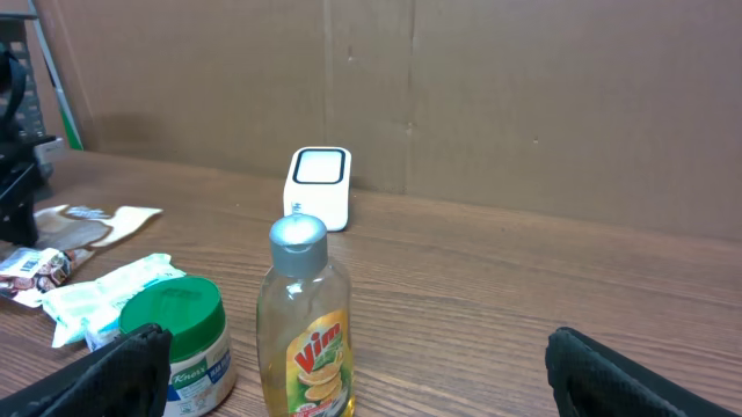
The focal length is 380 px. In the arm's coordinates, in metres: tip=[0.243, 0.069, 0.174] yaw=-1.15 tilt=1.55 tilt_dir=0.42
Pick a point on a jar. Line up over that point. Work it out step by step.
Jar: pixel (179, 305)
Spot straight below the gripper: below the image
Error right in the image ≈ -0.131 m
Error up in the image ≈ 0.135 m
Image right, in the arm's axes = (cos(yaw), sin(yaw)) = (cos(-1.15), sin(-1.15)) = (0.408, -0.913)
Image up, in the arm's axes = (-sin(yaw), cos(yaw)) = (0.913, 0.408)
Move = error right × image right + error up × image up = -0.131 × (0.408, -0.913) + 0.135 × (0.913, 0.408) = (0.070, 0.175) m
Target = tip + move = (0.243, 0.069) + (0.070, 0.175) = (0.313, 0.244) m
Length of the move = √(0.070² + 0.175²) = 0.188 m
Lined up already (within 0.02 m)? 0.188 ≥ 0.02, so no
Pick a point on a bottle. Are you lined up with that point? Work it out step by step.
Bottle: pixel (305, 348)
Spot straight below the gripper: below the image
Error right in the image ≈ -0.034 m
Error up in the image ≈ 0.085 m
Image right, in the arm's axes = (cos(yaw), sin(yaw)) = (cos(-1.15), sin(-1.15)) = (0.408, -0.913)
Image up, in the arm's axes = (-sin(yaw), cos(yaw)) = (0.913, 0.408)
Move = error right × image right + error up × image up = -0.034 × (0.408, -0.913) + 0.085 × (0.913, 0.408) = (0.064, 0.066) m
Target = tip + move = (0.243, 0.069) + (0.064, 0.066) = (0.307, 0.135) m
Length of the move = √(0.064² + 0.066²) = 0.092 m
Lined up (within 0.02 m)? 0.092 ≥ 0.02, so no
